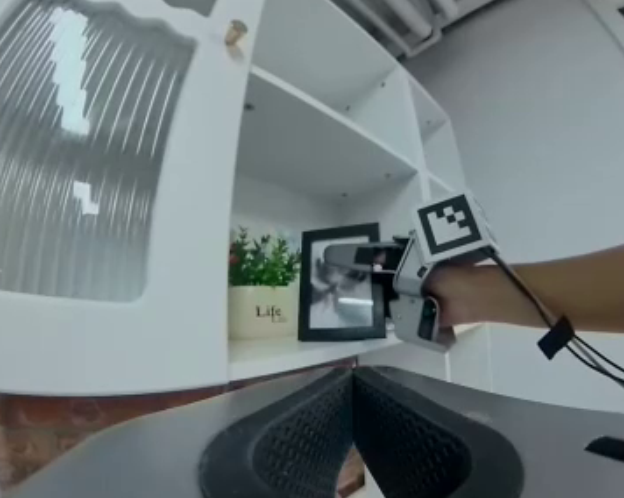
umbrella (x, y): Not in the image.
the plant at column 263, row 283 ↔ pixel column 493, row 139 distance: 106.6 centimeters.
